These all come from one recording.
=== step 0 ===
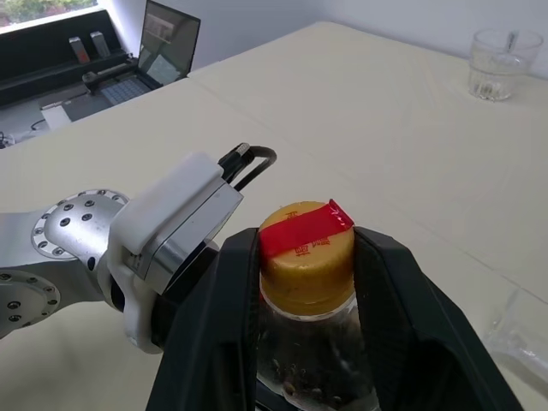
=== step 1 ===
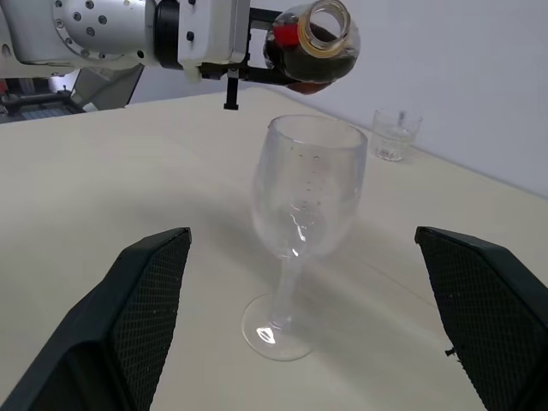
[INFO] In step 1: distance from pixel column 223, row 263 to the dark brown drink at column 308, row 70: 22 cm
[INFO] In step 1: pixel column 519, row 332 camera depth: 6 cm
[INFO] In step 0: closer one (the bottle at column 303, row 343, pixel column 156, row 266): The bottle at column 303, row 343
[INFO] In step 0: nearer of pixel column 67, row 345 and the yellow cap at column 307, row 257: The yellow cap at column 307, row 257
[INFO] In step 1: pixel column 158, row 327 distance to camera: 8 cm
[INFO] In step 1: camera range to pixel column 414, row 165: 65 cm
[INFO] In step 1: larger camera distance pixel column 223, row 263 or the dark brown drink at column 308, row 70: Pixel column 223, row 263
